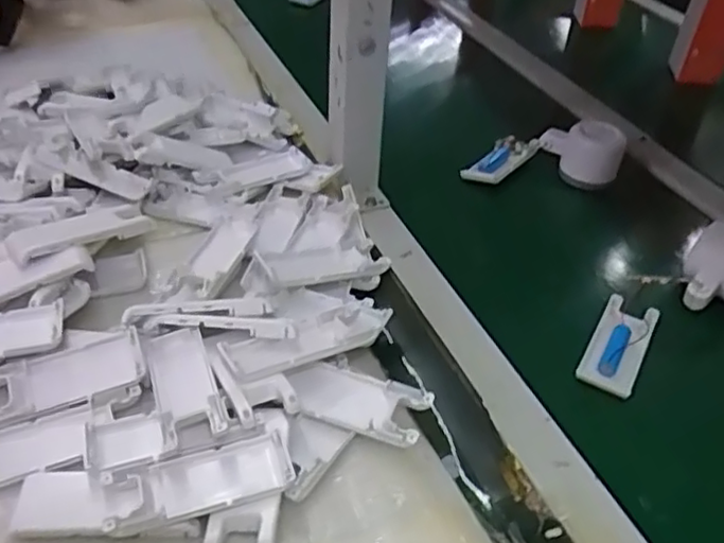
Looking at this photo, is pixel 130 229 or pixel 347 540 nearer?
pixel 347 540

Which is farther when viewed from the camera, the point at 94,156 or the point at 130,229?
the point at 94,156

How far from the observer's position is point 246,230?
0.563 meters

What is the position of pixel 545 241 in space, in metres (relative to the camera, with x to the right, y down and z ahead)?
(0.209, -0.034, 0.775)

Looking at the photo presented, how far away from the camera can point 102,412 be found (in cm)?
43.5

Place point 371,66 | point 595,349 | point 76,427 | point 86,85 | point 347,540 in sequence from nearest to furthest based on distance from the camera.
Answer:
1. point 347,540
2. point 76,427
3. point 595,349
4. point 371,66
5. point 86,85

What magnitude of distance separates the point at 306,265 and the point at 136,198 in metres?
0.171

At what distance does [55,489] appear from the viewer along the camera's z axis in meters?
0.390

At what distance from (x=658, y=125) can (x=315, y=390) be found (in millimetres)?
742

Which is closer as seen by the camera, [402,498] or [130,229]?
[402,498]

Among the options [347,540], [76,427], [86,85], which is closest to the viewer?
[347,540]

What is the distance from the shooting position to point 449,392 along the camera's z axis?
1.539 feet

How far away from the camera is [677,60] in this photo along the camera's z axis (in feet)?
3.029

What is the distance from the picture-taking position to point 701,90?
950 millimetres

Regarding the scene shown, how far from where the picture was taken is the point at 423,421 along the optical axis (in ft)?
1.455

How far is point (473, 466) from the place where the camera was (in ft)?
1.409

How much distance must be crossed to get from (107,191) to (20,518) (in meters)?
0.301

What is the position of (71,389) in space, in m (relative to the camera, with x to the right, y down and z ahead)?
(-0.189, 0.077, 0.437)

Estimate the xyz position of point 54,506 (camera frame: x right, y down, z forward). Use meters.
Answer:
(-0.175, 0.133, 0.381)

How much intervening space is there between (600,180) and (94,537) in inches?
22.44

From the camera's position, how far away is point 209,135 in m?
0.682

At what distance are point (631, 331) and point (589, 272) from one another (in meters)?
0.287

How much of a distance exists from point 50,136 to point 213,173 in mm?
146
